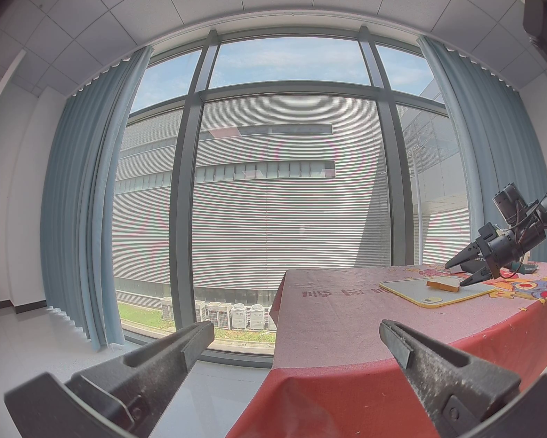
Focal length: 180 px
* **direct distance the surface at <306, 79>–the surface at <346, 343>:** 164.5 cm
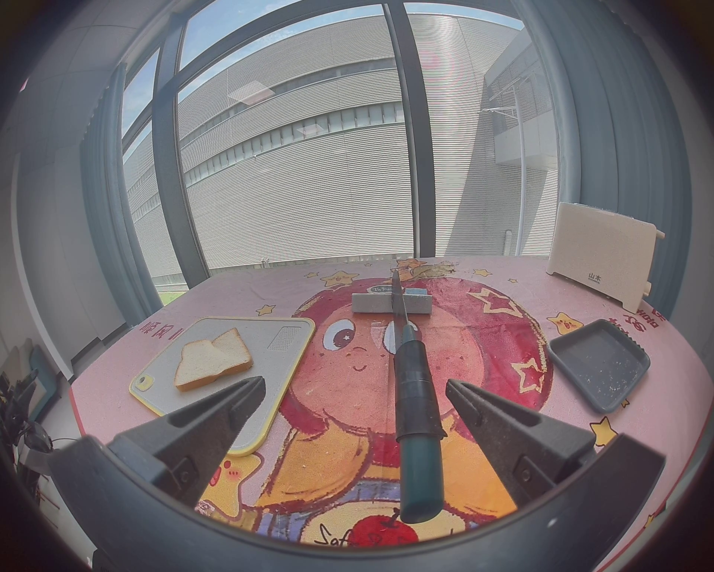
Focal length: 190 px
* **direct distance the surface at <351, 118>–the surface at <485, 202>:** 67.0 cm
